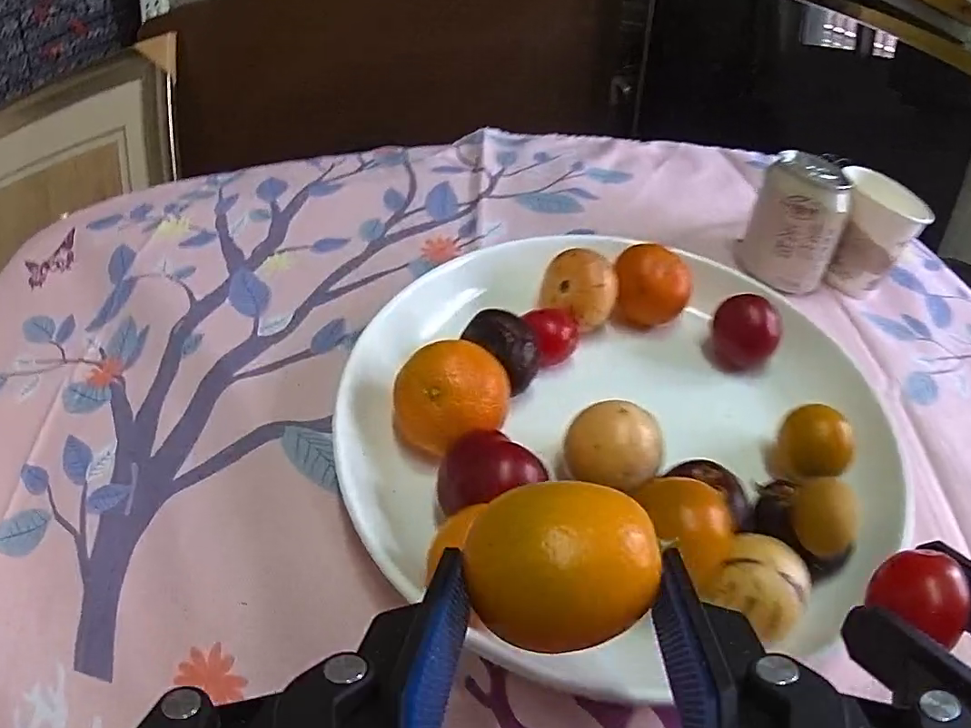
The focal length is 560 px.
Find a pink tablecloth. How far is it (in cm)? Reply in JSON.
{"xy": [113, 338], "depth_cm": 26.2}
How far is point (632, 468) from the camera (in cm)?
20.9
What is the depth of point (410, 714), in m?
0.072
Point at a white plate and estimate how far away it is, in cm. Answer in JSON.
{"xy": [867, 410], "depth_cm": 25.3}
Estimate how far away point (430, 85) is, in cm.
85.4
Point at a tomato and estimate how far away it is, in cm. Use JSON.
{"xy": [919, 596], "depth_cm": 10.5}
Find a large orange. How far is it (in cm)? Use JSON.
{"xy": [563, 566], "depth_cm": 10.1}
